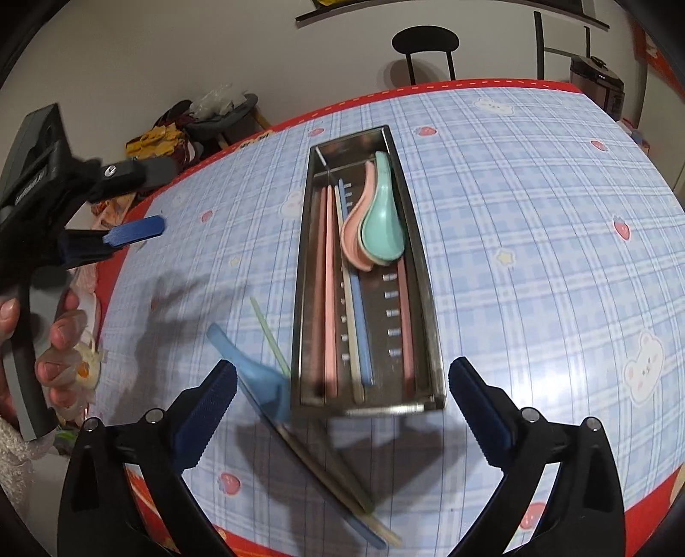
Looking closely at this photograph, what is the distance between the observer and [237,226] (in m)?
0.33

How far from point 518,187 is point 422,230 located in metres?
0.12

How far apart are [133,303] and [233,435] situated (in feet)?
1.11

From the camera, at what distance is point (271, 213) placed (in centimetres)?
31.5

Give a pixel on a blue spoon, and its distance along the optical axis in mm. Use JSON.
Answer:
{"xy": [257, 376], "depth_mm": 218}

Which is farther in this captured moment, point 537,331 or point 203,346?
point 203,346

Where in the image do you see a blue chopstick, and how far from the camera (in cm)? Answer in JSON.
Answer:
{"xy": [362, 325], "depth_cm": 20.3}

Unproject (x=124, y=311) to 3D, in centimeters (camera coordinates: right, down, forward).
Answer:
(-40.8, 4.9, 37.0)

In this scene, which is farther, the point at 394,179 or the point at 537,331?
the point at 394,179

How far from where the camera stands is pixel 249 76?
33.26 inches

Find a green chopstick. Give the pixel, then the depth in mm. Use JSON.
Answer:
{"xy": [269, 334], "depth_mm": 236}

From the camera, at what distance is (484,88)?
310 millimetres

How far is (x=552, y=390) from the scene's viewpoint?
0.13 meters

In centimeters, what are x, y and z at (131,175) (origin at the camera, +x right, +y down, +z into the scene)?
(-10.2, -5.4, 9.0)

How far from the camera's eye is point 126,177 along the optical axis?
8.8 centimetres

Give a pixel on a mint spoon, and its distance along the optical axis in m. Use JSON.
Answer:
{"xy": [383, 223], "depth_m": 0.222}

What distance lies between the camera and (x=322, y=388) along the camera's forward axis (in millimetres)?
185

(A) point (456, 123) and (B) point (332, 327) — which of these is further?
(A) point (456, 123)

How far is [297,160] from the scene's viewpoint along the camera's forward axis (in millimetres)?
357

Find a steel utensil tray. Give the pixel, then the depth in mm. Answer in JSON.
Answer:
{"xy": [427, 308], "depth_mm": 155}

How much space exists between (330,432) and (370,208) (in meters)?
0.19

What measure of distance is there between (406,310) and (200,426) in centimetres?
16.1

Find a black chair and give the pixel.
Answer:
[424, 43]
